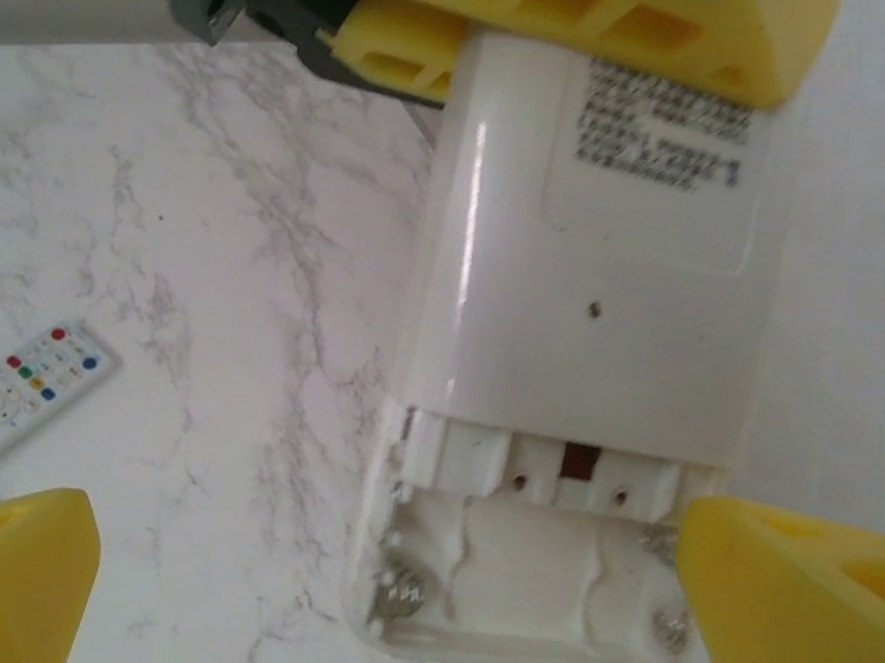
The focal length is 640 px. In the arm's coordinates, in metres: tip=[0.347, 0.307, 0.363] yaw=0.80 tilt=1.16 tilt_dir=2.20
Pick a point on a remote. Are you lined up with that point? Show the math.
Remote: pixel (600, 289)
Where the gripper would land if it went straight down: (390, 524)
Error right in the image ≈ 0.014 m
Error up in the image ≈ 0.020 m
Image right, in the arm's axes = (cos(yaw), sin(yaw)) = (cos(0.80), sin(0.80)) = (0.697, 0.717)
Image up, in the arm's axes = (-sin(yaw), cos(yaw)) = (-0.717, 0.697)
Move = error right × image right + error up × image up = 0.014 × (0.697, 0.717) + 0.020 × (-0.717, 0.697) = (-0.005, 0.024) m
New position = tip + move = (0.347, 0.307) + (-0.005, 0.024) = (0.342, 0.331) m
Length of the move = √((-0.005)² + 0.024²) = 0.025 m
Lined up (within 0.02 m)? 0.025 ≥ 0.02, so no
